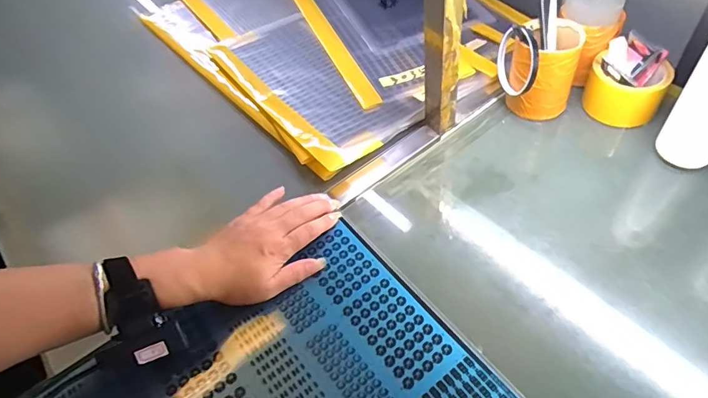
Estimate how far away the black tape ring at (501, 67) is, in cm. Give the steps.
Endpoints: (519, 24), (515, 97)
Real size ≈ 9.5 cm
Size in pixels = sqrt((519 - 515)^2 + (97 - 24)^2) = 73 px
Focal length ≈ 450 px
Depth = focal length * real size / size in pixels = 450 * 9.5 / 73 = 58.6 cm
